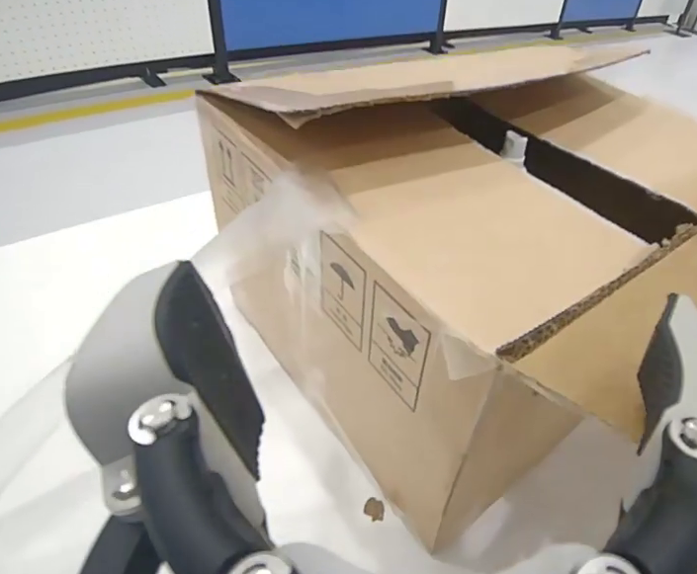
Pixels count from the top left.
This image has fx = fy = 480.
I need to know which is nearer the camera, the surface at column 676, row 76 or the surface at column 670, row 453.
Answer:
It's the surface at column 670, row 453.
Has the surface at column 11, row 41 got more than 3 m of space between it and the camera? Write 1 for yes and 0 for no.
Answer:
0
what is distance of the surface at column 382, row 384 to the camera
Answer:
The surface at column 382, row 384 sits about 0.202 m away.
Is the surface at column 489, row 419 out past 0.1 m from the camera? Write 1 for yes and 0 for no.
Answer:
1
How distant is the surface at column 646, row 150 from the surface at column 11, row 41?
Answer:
It's about 2.353 m.
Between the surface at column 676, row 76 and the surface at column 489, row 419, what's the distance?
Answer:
roughly 4.325 m
